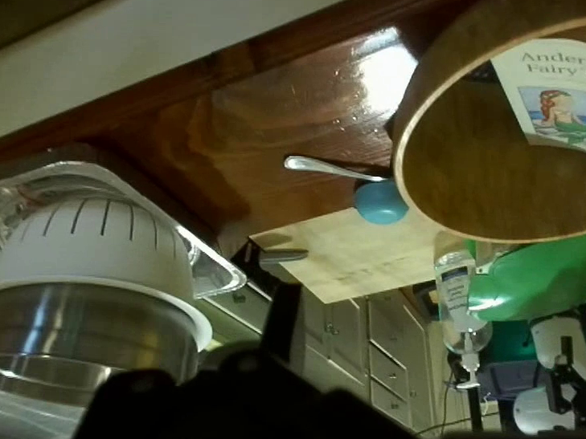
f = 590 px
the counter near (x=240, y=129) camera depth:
64.3cm
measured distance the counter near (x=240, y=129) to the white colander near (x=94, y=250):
19.6cm
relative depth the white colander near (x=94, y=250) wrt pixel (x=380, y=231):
-46.0cm
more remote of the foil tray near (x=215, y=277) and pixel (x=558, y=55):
The foil tray near (x=215, y=277)
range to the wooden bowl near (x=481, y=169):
58.9cm
